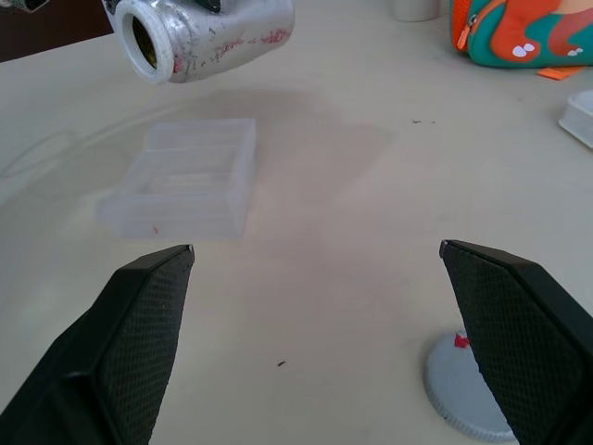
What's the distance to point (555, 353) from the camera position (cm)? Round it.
I'd say 6 cm.
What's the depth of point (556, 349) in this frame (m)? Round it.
Looks like 0.06 m.
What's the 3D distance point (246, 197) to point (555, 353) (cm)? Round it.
Best guess: 25 cm.
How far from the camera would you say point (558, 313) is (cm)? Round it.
I'd say 6 cm.
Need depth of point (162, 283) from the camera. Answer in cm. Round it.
Roughly 8 cm from the viewpoint.
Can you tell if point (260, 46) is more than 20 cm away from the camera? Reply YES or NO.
YES
